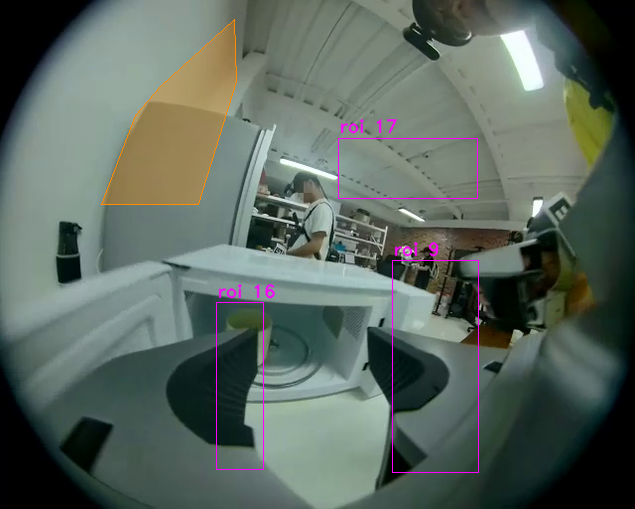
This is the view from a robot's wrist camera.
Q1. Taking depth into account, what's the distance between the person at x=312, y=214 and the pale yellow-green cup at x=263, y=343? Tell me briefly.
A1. About 38.3 in.

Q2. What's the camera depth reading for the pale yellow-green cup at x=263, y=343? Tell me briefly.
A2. 9.7 in from the camera.

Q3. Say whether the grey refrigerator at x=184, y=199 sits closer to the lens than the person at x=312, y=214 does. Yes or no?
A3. yes

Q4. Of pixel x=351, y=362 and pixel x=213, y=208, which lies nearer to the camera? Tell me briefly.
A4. Pixel x=351, y=362 is the nearer one.

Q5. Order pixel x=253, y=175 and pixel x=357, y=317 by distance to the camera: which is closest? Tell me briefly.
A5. Pixel x=357, y=317 is the nearer one.

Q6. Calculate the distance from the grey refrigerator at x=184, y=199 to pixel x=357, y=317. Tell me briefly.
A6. Close to 24.7 in.

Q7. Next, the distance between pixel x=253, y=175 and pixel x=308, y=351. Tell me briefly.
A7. Estimated: 23.5 in.

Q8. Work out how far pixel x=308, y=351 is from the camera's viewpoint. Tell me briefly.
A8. Its depth is about 13.6 in.

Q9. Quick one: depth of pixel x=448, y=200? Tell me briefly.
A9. 124.5 in or so.

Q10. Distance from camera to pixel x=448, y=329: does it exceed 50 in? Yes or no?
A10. yes

